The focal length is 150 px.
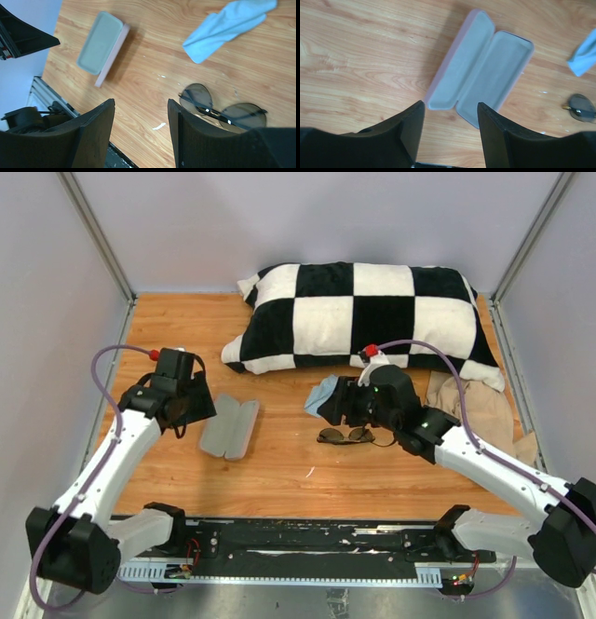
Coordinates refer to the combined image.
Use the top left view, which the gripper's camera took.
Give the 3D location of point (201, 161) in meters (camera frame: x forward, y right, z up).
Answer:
(0.061, 0.022, -0.032)

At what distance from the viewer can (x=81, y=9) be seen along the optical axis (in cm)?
50.0

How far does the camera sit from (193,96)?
0.276m

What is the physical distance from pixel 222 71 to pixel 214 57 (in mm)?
29

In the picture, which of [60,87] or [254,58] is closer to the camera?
[254,58]

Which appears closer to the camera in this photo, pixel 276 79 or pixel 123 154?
pixel 276 79

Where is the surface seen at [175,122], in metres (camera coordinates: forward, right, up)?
(0.106, 0.021, -0.028)

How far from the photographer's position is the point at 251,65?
240 millimetres

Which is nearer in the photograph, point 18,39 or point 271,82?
point 271,82

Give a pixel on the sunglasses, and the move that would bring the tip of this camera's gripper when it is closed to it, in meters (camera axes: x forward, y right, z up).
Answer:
(223, 112), offset (0.107, 0.138, -0.030)

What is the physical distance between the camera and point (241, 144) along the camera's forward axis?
0.127 feet

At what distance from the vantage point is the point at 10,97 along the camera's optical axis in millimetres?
613

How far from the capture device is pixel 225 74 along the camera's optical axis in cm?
25.9

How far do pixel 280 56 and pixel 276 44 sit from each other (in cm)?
1.8

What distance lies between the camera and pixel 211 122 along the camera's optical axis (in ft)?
0.874

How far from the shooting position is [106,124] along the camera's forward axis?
0.392 feet

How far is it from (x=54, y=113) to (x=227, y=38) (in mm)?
546
